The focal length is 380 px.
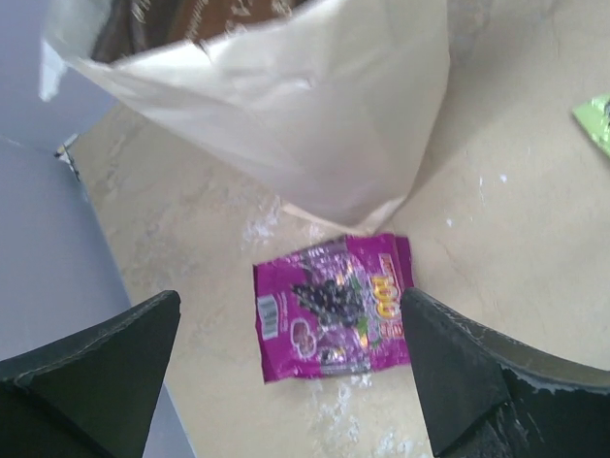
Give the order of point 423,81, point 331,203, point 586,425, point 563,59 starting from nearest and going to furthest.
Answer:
point 586,425 → point 423,81 → point 331,203 → point 563,59

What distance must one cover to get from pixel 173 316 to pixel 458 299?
32.8 cm

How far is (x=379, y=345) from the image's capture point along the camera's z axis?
35.3cm

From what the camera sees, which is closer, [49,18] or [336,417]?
[49,18]

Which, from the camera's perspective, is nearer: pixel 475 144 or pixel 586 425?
pixel 586 425

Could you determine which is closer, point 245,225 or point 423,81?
point 423,81

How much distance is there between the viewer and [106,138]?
24.41 inches

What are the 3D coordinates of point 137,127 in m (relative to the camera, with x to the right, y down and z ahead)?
(-0.265, -0.160, 0.599)

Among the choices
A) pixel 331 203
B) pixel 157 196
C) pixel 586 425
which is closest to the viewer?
pixel 586 425

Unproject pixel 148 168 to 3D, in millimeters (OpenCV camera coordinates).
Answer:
(-237, -92, 574)

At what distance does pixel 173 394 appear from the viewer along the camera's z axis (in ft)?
1.612

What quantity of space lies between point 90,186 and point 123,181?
71 mm

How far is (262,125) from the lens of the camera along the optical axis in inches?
9.32

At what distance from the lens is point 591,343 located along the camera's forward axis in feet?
1.121

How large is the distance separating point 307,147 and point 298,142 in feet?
0.034

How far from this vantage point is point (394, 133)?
289 millimetres

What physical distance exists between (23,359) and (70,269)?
53.4cm

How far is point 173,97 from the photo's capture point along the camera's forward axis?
22.6 cm

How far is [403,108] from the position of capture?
10.65 inches

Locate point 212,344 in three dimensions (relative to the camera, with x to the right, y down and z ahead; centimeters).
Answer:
(-11.8, 14.8, 48.1)

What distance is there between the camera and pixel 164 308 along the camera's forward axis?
13.2 centimetres

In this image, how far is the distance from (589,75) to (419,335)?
411 millimetres

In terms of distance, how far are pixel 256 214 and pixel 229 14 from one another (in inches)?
9.21
